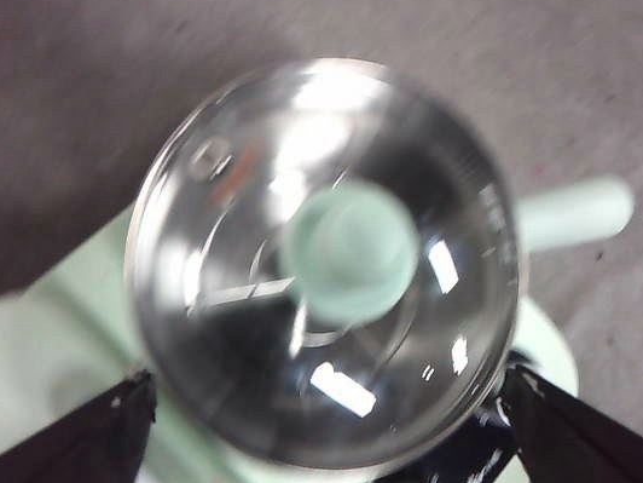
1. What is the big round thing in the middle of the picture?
A shiny lid
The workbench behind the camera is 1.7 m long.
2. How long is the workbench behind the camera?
1.7 m
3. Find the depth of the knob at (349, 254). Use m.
roughly 0.174 m
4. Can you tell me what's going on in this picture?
A blurry view from above shows a shiny round lid with a pale green knob, with other pale green items around it and dark gripper fingers at the bottom corners.
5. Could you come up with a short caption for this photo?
Shiny lid from above
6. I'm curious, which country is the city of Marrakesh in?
Morocco
